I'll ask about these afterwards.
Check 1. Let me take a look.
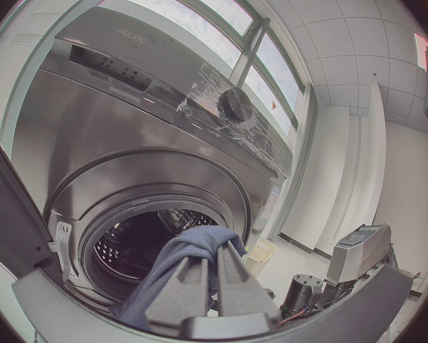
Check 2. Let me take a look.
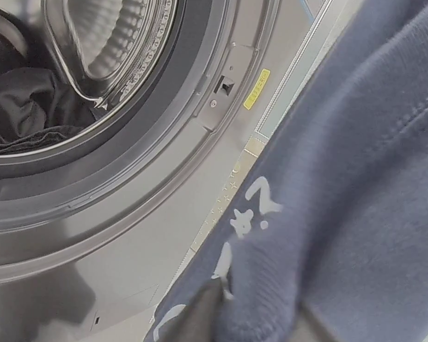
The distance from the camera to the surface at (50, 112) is 25.4 cm.
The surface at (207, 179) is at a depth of 32.5 cm.
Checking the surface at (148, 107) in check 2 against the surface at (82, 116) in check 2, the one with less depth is the surface at (148, 107) in check 2.
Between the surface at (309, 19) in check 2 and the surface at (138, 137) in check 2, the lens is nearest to the surface at (138, 137) in check 2.
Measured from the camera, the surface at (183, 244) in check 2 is 39.0 cm away.
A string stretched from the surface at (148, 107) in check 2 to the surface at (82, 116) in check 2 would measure 11.8 cm.
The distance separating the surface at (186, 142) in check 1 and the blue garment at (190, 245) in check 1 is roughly 13.5 cm.
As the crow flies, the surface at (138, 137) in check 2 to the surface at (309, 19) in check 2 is 26.2 cm.
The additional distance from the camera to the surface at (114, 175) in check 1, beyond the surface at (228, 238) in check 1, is 5.5 cm.
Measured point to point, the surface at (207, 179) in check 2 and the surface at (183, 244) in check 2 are 13.5 cm apart.
